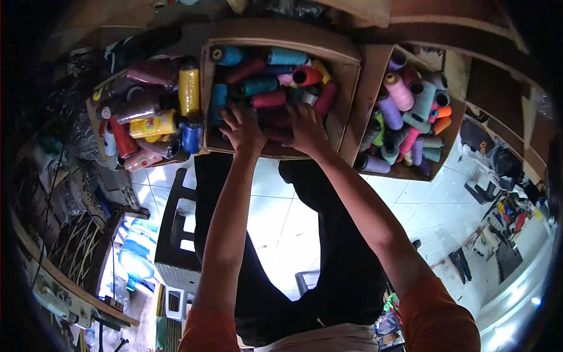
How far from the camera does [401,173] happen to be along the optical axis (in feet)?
1.744

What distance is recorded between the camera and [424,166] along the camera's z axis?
55.3 centimetres

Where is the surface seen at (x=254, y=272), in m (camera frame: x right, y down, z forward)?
(-0.079, 0.236, 0.418)

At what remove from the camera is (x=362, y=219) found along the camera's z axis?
0.287 metres

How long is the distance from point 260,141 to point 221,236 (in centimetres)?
22.9

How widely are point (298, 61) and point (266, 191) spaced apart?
2.184ft

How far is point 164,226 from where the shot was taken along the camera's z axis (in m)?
0.531

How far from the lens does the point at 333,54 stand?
0.322 m

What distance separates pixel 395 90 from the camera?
0.317m

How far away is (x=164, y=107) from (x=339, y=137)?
16.79 inches

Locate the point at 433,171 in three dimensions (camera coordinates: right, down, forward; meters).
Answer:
(0.588, -0.035, 0.539)

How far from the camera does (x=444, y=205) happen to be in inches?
65.35

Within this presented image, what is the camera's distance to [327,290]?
387 millimetres

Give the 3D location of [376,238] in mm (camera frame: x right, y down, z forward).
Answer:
(145, 91, 250)

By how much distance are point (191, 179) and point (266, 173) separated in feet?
1.182

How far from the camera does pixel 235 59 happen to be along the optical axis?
1.154 feet

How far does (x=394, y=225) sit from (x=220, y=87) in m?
0.499
